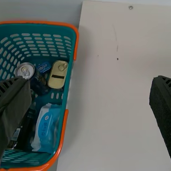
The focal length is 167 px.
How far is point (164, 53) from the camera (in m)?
0.499
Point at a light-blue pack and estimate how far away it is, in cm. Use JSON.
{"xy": [47, 129], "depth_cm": 47.1}
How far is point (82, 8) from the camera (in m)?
0.566
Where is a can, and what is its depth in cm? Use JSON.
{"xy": [39, 85], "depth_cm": 50.6}
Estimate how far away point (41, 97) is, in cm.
57.1
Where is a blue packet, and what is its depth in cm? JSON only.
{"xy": [44, 67], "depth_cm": 60.0}
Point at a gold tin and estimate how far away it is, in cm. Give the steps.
Pixel: (58, 74)
Opposite edges: (55, 88), (60, 60)
Apparent size = √((60 - 55)² + (88 - 60)²) = 28 px
Actual size ≈ 9.9 cm
Distance = focal length × actual size / apparent size = 167 × 9.9 / 28 = 59.0 cm
